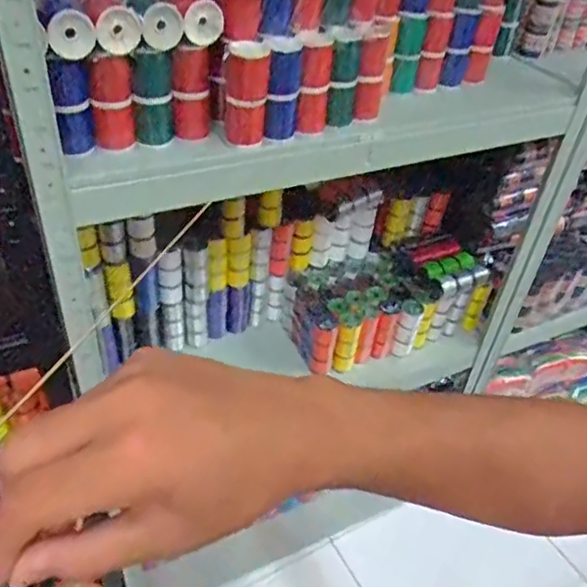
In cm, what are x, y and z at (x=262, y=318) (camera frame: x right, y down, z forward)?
(-6.4, 5.1, 123.2)

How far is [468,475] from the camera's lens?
0.341 metres

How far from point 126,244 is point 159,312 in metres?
0.165

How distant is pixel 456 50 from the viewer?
874 millimetres

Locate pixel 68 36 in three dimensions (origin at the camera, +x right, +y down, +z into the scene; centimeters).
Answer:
(-21.2, -24.2, 56.1)

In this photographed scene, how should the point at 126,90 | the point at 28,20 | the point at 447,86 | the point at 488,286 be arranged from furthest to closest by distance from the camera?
the point at 488,286 → the point at 447,86 → the point at 126,90 → the point at 28,20

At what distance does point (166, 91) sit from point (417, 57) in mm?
386

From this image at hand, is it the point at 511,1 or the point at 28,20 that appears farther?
the point at 511,1

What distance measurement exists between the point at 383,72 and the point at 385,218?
0.465 meters

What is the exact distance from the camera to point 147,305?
3.518 feet

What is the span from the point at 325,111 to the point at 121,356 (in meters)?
0.612

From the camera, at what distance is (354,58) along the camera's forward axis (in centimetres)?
71.2

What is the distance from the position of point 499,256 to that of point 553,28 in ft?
1.466

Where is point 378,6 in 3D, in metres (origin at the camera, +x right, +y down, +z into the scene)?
(0.109, -0.368, 0.764)

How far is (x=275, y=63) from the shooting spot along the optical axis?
0.657 metres

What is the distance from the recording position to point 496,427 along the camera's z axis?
34.1 centimetres

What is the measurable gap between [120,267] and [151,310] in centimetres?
11.9

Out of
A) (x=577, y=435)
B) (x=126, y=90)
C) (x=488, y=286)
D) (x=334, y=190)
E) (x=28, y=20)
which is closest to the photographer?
(x=577, y=435)

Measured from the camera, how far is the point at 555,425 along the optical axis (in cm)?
35.2

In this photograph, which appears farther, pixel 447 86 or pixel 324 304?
pixel 324 304

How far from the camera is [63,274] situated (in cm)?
65.4

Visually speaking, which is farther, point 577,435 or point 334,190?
point 334,190

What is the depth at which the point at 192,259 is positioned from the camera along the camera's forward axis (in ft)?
3.394
